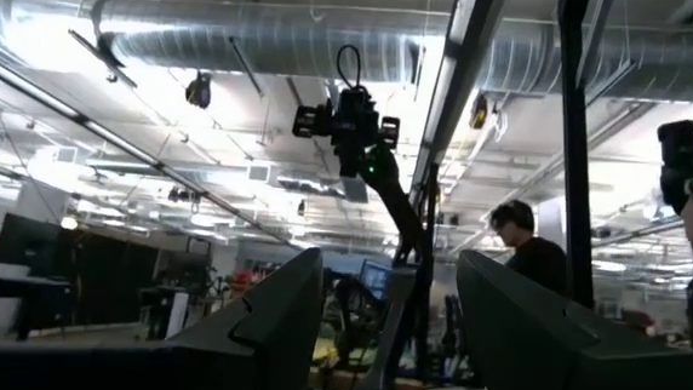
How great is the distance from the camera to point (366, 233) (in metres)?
5.539

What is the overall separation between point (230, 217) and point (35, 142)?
2.448m

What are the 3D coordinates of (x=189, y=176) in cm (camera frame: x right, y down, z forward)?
(-198.7, -23.7, 505.7)

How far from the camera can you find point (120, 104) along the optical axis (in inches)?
148.50

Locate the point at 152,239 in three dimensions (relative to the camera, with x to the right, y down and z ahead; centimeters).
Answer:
(-272.3, 62.3, 558.1)

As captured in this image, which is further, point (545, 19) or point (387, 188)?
point (545, 19)

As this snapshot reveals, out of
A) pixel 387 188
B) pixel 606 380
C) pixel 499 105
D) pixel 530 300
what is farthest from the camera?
pixel 499 105

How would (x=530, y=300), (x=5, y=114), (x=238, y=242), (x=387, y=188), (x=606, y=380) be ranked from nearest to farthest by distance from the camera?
(x=606, y=380) < (x=530, y=300) < (x=387, y=188) < (x=5, y=114) < (x=238, y=242)

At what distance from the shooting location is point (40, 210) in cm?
460.7

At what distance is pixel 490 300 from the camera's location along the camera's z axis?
84 millimetres

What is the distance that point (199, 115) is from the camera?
3940mm

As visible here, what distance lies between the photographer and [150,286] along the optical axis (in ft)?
17.714

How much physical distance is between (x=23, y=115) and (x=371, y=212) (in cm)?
416.3

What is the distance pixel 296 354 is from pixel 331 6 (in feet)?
7.229

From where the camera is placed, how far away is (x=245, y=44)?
209.1cm

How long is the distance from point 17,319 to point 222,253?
7.781ft

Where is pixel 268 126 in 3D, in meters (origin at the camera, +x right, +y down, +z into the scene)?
(-0.803, -0.707, 4.105)

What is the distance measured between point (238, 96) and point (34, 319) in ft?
9.250

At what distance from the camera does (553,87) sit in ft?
6.703

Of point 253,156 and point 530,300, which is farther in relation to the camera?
point 253,156

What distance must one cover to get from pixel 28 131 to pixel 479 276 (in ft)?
19.231

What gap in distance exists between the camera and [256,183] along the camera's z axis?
5.233 meters

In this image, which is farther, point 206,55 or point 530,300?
point 206,55
